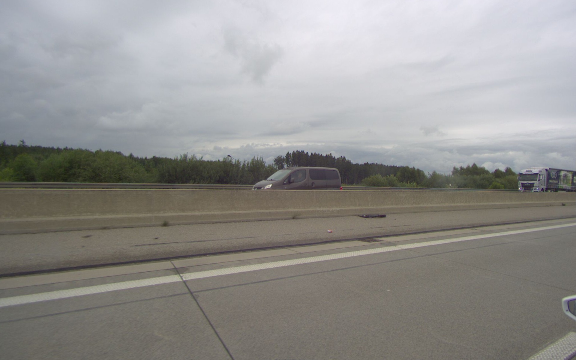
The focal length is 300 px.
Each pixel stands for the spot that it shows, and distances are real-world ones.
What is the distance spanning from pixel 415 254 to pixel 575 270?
2622mm

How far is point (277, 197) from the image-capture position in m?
9.35

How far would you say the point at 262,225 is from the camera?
327 inches

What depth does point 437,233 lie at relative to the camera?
877 centimetres

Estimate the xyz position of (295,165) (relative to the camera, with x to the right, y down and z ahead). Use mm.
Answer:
(968, -3292, 59334)

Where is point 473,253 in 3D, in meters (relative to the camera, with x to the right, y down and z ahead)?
(3.96, 1.47, 6.37)

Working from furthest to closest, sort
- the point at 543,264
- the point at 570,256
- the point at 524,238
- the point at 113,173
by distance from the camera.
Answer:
1. the point at 113,173
2. the point at 524,238
3. the point at 570,256
4. the point at 543,264

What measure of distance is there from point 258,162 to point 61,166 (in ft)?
94.7

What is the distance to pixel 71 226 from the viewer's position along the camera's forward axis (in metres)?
6.56

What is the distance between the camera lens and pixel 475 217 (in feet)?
40.7

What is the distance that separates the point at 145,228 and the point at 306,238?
3.87 m

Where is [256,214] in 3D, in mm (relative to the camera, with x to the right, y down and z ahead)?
(-1013, 928, 8871)

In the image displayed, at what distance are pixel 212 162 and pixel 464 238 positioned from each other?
4371cm

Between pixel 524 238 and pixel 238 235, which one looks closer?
pixel 238 235

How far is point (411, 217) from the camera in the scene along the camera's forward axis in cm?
1108

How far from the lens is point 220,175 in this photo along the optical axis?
48.7 metres

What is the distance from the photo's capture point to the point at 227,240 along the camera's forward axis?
22.2 feet

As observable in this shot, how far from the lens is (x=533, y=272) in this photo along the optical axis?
5.07 metres

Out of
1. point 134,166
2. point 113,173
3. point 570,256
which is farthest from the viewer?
point 134,166

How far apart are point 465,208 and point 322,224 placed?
362 inches

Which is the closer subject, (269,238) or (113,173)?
(269,238)

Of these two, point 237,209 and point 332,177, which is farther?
point 332,177

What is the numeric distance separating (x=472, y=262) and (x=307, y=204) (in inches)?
207
